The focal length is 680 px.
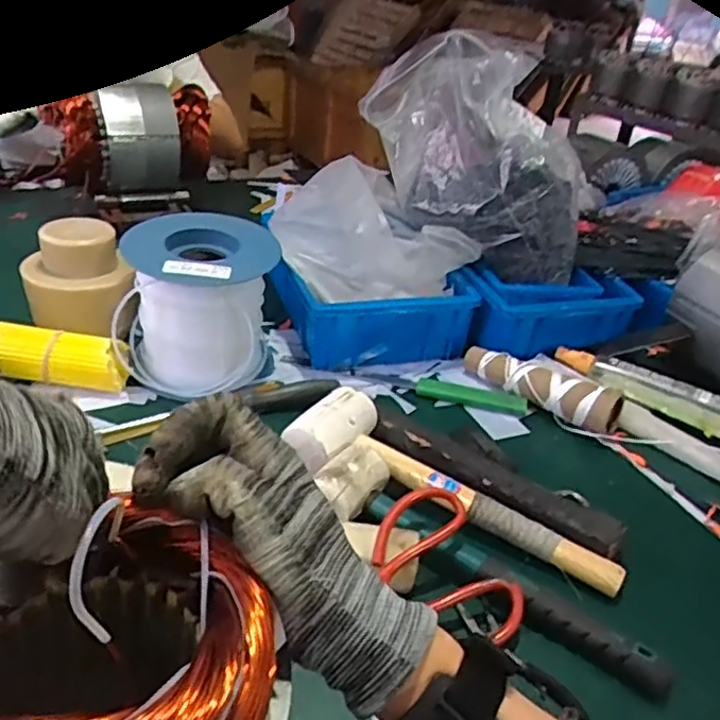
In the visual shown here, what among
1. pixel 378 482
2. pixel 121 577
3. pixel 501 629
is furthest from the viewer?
pixel 378 482

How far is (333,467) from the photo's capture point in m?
0.55

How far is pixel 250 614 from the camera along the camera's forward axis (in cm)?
25.6

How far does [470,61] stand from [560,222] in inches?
8.06

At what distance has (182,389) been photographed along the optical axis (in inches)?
27.59

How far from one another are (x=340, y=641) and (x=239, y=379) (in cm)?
44.1

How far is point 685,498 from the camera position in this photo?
63.3 cm

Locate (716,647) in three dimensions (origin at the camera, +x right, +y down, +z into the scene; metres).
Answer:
(0.255, 0.206, 0.486)

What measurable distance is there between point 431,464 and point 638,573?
0.615 ft

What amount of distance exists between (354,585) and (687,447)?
50.5 centimetres

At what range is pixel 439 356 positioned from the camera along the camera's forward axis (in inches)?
31.38

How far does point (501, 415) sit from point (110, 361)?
15.60 inches

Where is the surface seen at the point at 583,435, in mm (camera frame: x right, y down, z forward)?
(224, 76, 680)

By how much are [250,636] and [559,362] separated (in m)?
0.60

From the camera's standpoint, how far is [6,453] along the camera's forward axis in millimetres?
177

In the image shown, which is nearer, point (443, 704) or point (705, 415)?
point (443, 704)

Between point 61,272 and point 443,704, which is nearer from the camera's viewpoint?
point 443,704

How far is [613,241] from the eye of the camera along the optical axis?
88.0 cm

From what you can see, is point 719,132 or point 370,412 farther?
point 719,132

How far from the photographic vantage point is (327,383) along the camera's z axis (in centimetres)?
69.6

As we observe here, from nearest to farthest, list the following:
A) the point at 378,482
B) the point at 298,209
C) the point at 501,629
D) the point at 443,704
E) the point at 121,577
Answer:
the point at 443,704 → the point at 121,577 → the point at 501,629 → the point at 378,482 → the point at 298,209

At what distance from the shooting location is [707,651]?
48.2 centimetres

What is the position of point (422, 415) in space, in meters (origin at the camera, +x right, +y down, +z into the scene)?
(0.063, 0.057, 0.688)
